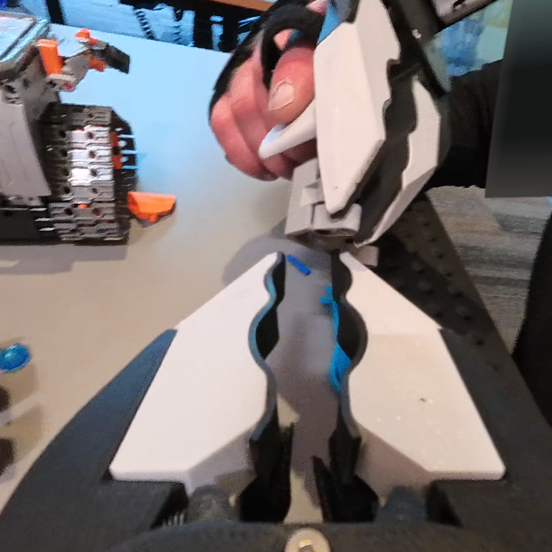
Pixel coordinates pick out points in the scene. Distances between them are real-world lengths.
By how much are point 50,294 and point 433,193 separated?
6.553 ft

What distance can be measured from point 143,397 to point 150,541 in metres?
0.031

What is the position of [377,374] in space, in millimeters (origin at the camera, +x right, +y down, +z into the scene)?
(23, 21, 78)

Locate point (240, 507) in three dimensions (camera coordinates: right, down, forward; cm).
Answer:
(-1.5, 11.1, 17.6)

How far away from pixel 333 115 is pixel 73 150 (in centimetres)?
21.0

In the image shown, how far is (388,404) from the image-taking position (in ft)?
0.235

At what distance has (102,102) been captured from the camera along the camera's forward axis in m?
0.459

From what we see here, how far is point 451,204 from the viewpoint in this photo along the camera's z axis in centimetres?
187.4

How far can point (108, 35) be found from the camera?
2.037 feet

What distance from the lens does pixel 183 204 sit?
1.116 feet

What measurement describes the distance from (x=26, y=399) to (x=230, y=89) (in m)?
0.193

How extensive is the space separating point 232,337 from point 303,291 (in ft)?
0.628

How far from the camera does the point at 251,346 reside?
3.50 inches

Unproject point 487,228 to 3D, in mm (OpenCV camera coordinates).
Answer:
(1053, -227, 1762)

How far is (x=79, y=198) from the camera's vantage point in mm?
261

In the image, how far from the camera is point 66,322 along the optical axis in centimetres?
24.2

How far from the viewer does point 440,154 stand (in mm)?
158
